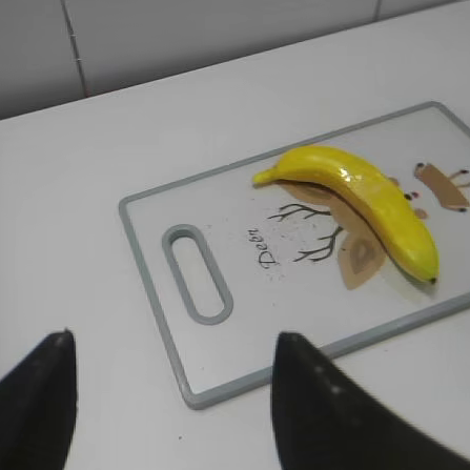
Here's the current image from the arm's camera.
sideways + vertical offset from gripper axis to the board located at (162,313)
Move 0.2 inches to the left and 5.8 inches down.
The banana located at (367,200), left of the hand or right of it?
The banana located at (367,200)? right.
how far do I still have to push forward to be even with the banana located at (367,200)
Approximately 13.3 inches.
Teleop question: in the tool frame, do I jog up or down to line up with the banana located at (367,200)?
Shift down.
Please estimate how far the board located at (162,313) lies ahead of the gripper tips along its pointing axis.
Something like 11.4 inches.
